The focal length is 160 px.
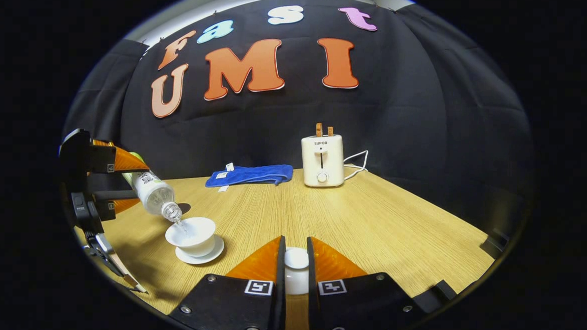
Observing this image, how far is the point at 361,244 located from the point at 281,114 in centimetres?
63.6

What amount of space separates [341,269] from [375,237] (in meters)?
0.173

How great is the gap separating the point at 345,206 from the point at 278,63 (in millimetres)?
701

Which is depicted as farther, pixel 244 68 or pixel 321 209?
pixel 244 68

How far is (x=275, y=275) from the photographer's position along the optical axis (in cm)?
7.9

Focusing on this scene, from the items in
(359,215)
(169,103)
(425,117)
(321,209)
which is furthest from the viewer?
(169,103)

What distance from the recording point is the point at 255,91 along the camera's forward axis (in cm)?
64.0

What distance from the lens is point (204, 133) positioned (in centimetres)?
70.6

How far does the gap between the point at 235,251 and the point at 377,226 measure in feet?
0.814

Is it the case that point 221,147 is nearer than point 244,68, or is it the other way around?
point 244,68

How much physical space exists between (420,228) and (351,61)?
76.5 centimetres

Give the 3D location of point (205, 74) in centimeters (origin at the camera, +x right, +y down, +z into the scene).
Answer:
(-44.3, -52.5, 59.4)

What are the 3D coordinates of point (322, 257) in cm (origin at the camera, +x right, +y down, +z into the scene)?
(2.3, 8.1, 10.3)

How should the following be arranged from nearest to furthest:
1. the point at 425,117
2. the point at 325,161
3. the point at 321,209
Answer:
the point at 321,209, the point at 325,161, the point at 425,117

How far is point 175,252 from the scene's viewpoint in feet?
0.528

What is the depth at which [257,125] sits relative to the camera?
0.697 meters

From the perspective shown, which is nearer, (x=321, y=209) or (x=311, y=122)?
(x=321, y=209)

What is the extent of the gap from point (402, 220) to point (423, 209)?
0.080 m

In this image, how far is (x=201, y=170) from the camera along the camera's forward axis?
0.772 meters

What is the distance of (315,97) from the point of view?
0.645m

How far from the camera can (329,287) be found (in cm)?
6.0

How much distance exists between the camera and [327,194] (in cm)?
43.3

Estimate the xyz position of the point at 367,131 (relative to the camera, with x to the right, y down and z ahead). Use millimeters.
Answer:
(345, -181, 683)
